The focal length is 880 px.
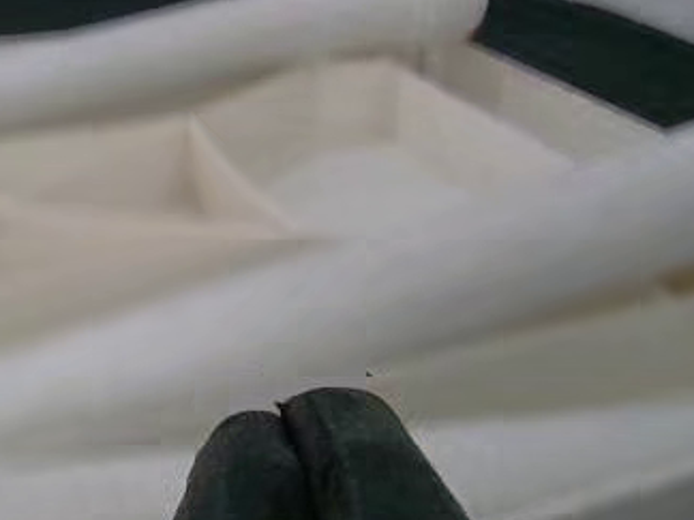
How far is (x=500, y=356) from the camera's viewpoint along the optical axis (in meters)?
0.211

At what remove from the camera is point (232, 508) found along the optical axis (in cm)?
7.0

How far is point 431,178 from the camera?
0.360 metres

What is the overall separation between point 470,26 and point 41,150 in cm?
19.9

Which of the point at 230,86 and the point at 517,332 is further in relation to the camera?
the point at 230,86

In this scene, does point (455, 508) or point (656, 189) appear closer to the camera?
point (455, 508)

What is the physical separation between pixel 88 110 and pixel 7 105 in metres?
0.030

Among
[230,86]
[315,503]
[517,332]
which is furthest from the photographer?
[230,86]

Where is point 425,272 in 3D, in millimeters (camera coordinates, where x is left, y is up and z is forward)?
(-16, -3, 191)

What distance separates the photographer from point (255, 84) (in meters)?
0.368

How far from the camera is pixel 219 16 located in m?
0.366

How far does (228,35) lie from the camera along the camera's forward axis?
365mm

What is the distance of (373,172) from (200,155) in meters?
0.071

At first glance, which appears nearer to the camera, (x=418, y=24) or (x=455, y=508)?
(x=455, y=508)

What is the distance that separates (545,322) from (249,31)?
20.8 cm

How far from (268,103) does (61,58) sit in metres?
0.085

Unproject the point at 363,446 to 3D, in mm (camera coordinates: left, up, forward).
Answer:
(-1, -17, 78)

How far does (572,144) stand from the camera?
0.370 metres

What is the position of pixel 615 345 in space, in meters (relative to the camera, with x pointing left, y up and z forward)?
(-0.065, -0.021, 0.224)

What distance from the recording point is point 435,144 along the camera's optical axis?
374mm

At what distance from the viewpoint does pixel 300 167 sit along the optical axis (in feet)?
1.152

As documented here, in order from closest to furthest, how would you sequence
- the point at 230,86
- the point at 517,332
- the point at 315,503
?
1. the point at 315,503
2. the point at 517,332
3. the point at 230,86

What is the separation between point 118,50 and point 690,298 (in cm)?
23.0
